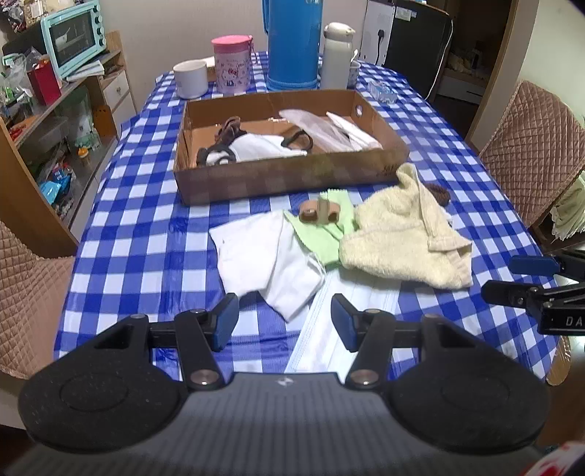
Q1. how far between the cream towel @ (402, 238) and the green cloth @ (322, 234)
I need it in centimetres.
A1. 10.2 cm.

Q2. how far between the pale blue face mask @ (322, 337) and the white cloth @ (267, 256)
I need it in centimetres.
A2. 10.5 cm.

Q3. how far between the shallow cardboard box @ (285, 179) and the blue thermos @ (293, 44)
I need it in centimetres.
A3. 38.3 cm.

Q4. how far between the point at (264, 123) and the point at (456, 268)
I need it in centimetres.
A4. 41.7 cm.

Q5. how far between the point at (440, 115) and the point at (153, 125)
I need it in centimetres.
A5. 71.2 cm.

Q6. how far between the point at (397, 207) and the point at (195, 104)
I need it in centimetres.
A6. 39.0 cm.

